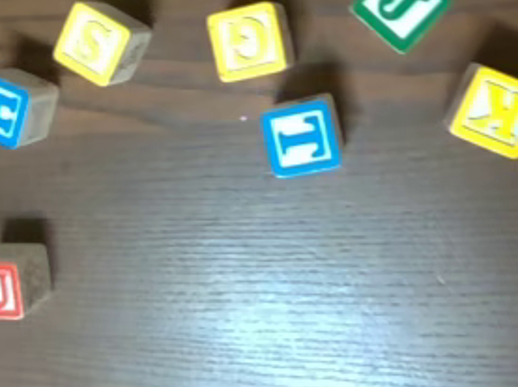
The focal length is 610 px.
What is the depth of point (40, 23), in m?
0.317
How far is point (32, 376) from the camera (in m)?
0.353
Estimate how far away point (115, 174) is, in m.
0.321
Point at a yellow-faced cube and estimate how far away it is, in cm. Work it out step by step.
Location: (249, 30)
Edges: (214, 49), (287, 33)
Size in pixels = √((287 − 214)² + (49 − 33)²) = 75 px
Physical size ≈ 3.3 cm
Depth = focal length × physical size ÷ size in pixels = 610 × 3.3 ÷ 75 = 26.8 cm
